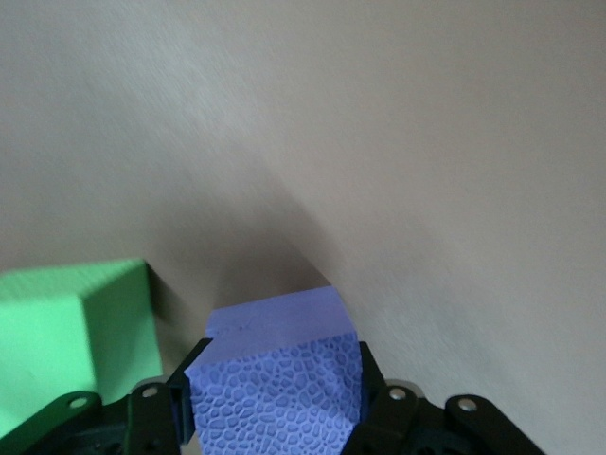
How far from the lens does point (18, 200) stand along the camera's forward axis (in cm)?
16.3

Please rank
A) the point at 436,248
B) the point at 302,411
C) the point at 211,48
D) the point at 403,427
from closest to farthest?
1. the point at 403,427
2. the point at 302,411
3. the point at 211,48
4. the point at 436,248

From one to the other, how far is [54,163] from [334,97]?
13.0 cm

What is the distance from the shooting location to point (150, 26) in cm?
15.9

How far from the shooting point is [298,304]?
6.28 inches

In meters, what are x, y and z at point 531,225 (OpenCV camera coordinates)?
(0.116, -0.003, 0.187)

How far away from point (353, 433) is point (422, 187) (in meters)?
0.124

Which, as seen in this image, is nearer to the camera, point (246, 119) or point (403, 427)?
point (403, 427)

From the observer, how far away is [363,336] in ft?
0.609

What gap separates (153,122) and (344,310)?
11.7cm

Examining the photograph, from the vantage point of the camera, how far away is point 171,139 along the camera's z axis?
165mm

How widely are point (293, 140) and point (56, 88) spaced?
0.105 metres

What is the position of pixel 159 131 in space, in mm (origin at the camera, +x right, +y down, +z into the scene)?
(-66, -45, 165)

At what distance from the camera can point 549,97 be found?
17.9 cm

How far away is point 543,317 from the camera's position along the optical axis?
0.194 metres

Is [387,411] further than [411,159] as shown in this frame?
No

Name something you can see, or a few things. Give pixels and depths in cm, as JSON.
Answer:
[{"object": "block", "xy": [275, 336], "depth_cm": 12.9}]

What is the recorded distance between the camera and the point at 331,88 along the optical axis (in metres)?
0.169
